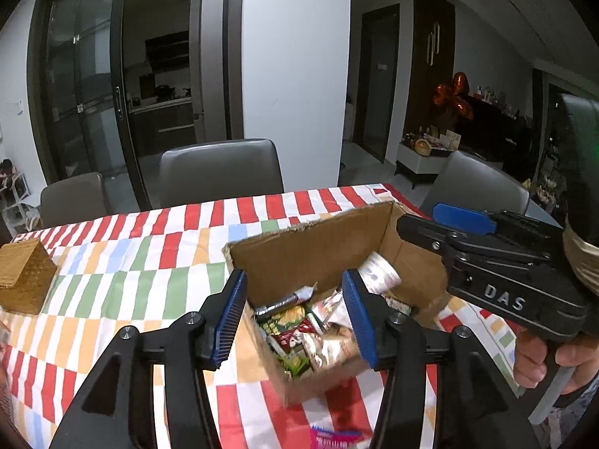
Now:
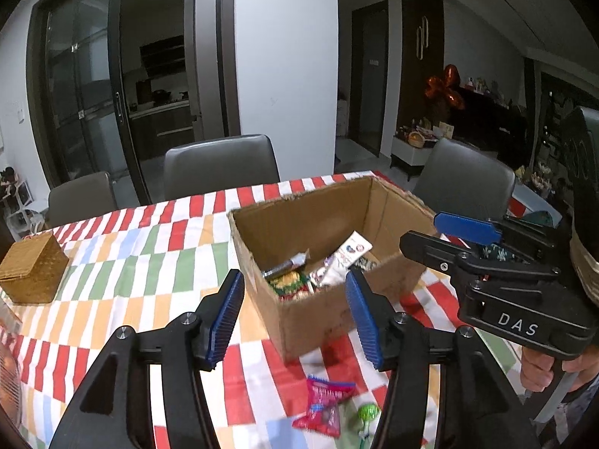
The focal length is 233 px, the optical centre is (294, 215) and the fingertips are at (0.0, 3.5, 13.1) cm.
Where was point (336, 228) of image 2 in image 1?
[348, 257]
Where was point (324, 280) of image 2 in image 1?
[332, 318]
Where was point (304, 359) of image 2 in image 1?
[307, 405]
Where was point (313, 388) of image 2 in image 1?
[316, 438]
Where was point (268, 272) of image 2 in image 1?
[270, 308]
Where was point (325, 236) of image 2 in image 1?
[335, 266]
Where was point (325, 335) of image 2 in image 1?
[331, 380]
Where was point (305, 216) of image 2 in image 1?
[315, 247]
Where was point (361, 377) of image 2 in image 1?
[366, 423]
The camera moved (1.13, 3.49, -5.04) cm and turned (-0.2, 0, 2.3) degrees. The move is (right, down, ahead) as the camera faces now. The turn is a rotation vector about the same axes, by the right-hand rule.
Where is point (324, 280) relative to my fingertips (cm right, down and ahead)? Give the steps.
In image 1: (332, 318)
Lens distortion: too large to triangulate
Estimated depth ≈ 31.9 cm
Right of the camera ≈ 4.2 cm
Down from the camera ≈ 9.3 cm
From the fingertips = (right, down, depth) - fingertips = (4.2, 9.3, 31.9) - (0.0, 3.5, 13.1) = (4.2, 5.8, 18.8) cm
Between the fingers? no
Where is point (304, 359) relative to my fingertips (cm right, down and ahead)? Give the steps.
In image 1: (307, 405)
Lens distortion: too large to triangulate
Estimated depth ≈ 25.9 cm
Right of the camera ≈ 1.3 cm
Down from the camera ≈ 18.7 cm
From the fingertips = (right, down, depth) - fingertips = (1.3, 18.7, 25.9) - (0.0, 3.5, 13.1) = (1.3, 15.2, 12.8) cm
Between the fingers? no
